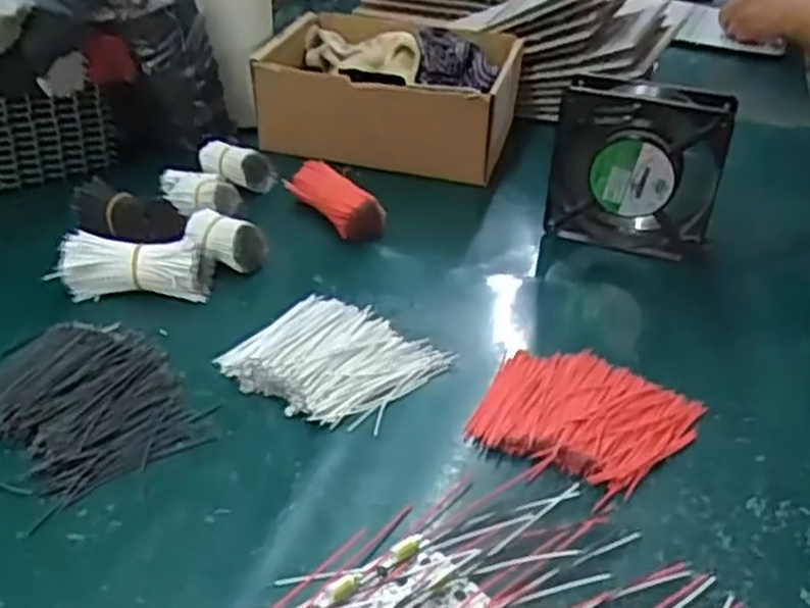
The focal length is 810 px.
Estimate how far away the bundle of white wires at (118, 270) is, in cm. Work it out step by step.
Opposite edges: (42, 279), (210, 292)
Physical size ≈ 11.1 cm
Size in the image = sqrt((210 - 42)^2 + (292 - 279)^2) = 169 px
Distance from the camera = focal length * physical size / size in the image = 810 * 11.1 / 169 = 53.2 cm
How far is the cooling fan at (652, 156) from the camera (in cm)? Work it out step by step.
Opposite edges: (553, 150), (720, 180)
Physical size ≈ 12.3 cm
Size in the image = sqrt((720 - 553)^2 + (180 - 150)^2) = 170 px
Distance from the camera = focal length * physical size / size in the image = 810 * 12.3 / 170 = 58.6 cm
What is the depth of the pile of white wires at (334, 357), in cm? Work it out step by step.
Opposite edges: (213, 362), (455, 356)
Physical size ≈ 14.4 cm
Size in the image = sqrt((455 - 213)^2 + (362 - 356)^2) = 242 px
Distance from the camera = focal length * physical size / size in the image = 810 * 14.4 / 242 = 48.2 cm
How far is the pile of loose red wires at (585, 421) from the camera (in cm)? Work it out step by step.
Opposite edges: (504, 361), (672, 455)
Physical size ≈ 10.7 cm
Size in the image = sqrt((672 - 504)^2 + (455 - 361)^2) = 193 px
Distance from the camera = focal length * physical size / size in the image = 810 * 10.7 / 193 = 44.9 cm
